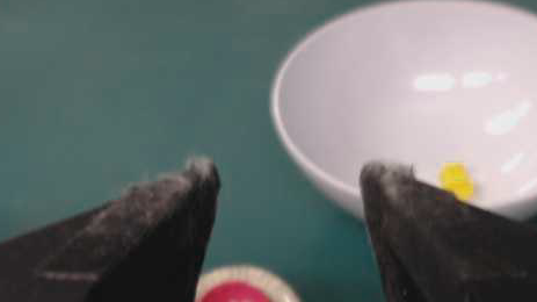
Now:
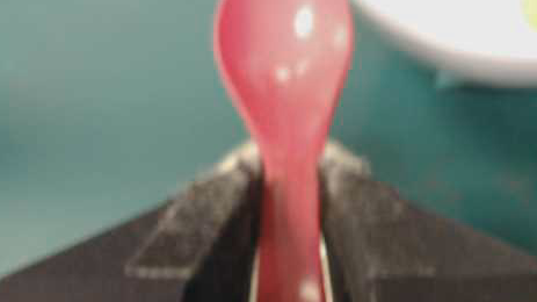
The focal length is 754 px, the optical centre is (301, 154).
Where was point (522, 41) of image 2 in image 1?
hidden
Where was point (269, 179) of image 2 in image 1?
moved
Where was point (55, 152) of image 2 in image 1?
hidden
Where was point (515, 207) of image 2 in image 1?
out of view
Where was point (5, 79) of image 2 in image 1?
[14, 215]
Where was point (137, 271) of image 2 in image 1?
on the gripper
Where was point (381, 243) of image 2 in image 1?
on the gripper
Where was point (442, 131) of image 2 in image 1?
[374, 275]
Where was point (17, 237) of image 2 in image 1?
out of view
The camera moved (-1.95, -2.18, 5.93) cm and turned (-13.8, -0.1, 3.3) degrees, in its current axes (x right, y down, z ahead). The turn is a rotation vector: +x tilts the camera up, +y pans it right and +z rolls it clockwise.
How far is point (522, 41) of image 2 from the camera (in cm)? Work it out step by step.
Match in image 1: hidden, so can't triangulate
Depth by eye ~ 28.9 cm
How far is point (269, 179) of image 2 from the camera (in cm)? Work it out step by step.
Match in image 1: it moved, so can't triangulate
Depth by eye ~ 14.8 cm
